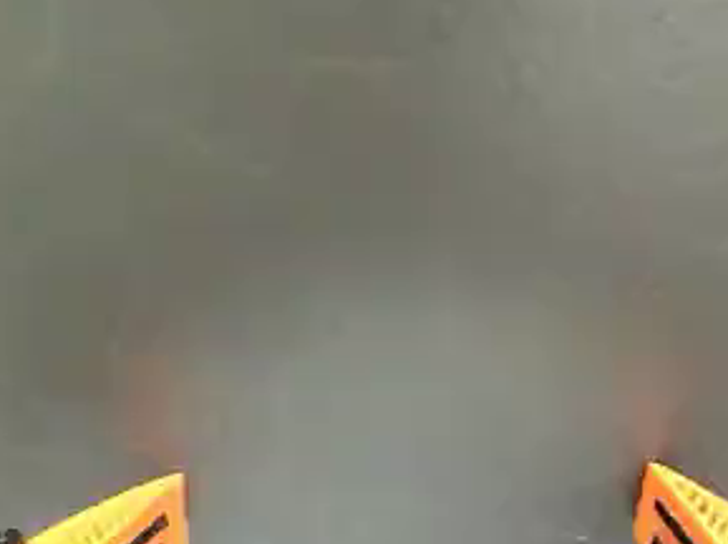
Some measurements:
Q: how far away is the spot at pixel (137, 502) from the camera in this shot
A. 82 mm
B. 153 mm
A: B
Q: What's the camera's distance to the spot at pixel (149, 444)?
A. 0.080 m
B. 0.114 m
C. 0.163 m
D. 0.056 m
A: C
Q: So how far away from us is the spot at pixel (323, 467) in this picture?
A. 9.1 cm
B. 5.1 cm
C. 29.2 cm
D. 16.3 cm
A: D
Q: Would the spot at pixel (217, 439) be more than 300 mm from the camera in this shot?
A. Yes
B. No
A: B
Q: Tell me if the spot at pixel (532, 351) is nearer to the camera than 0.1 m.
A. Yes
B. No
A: B
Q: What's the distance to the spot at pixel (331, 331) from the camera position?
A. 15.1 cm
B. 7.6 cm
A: A
